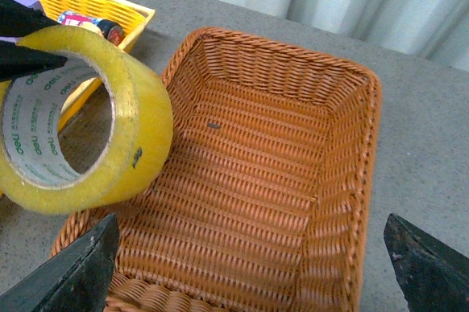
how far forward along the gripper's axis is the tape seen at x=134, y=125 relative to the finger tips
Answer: 7.8 centimetres
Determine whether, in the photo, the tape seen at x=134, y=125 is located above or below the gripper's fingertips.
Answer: above
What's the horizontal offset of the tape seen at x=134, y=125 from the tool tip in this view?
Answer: 5.3 centimetres left
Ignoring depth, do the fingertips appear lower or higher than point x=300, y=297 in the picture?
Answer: higher
